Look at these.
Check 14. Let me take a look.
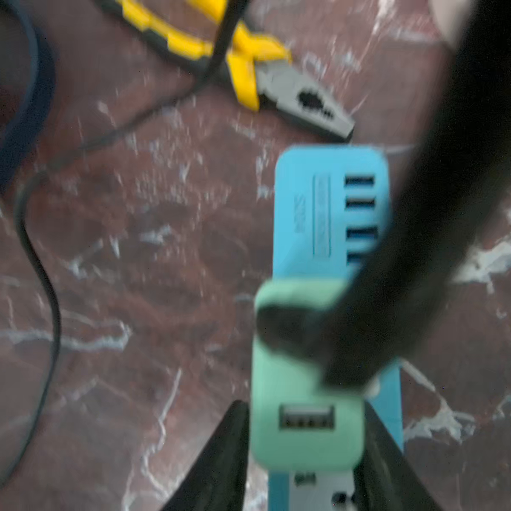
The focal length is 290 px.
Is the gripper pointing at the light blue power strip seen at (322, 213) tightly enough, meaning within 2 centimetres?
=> No
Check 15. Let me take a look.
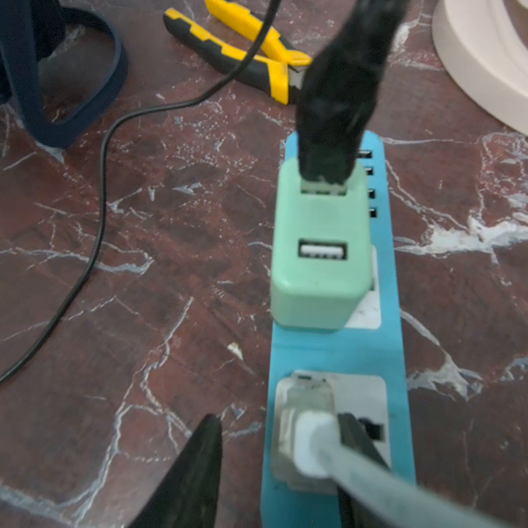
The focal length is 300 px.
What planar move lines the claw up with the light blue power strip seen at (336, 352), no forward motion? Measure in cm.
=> Right by 2.1 centimetres and up by 1.1 centimetres
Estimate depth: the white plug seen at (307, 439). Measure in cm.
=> 7.4 centimetres
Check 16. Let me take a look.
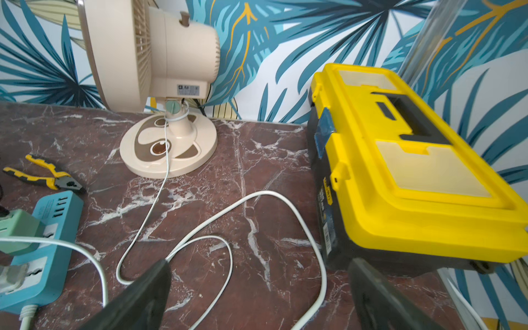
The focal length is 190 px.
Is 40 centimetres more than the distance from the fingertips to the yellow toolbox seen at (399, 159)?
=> Yes
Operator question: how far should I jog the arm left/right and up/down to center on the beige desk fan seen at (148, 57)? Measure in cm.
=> Left by 16.7 centimetres and up by 9.5 centimetres
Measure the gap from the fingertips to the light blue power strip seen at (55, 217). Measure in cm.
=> 38.3 centimetres
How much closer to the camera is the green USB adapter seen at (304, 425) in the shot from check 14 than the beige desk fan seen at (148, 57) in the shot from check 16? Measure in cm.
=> 21.1 centimetres
